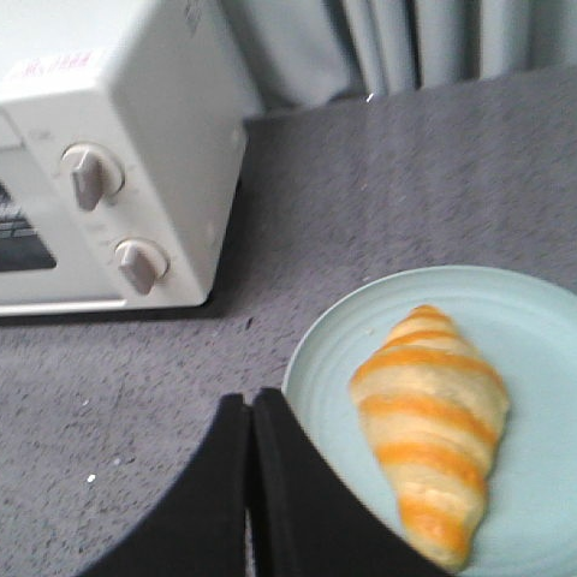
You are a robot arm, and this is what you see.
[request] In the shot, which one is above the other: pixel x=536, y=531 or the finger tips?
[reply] the finger tips
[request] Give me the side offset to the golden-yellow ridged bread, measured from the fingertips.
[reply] 91 millimetres right
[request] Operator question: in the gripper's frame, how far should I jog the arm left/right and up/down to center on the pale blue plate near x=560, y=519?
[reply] 150 millimetres right, 143 millimetres down
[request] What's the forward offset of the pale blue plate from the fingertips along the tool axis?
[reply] 130 millimetres
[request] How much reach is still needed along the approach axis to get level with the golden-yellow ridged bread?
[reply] 163 millimetres
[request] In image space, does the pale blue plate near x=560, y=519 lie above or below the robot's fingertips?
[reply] below
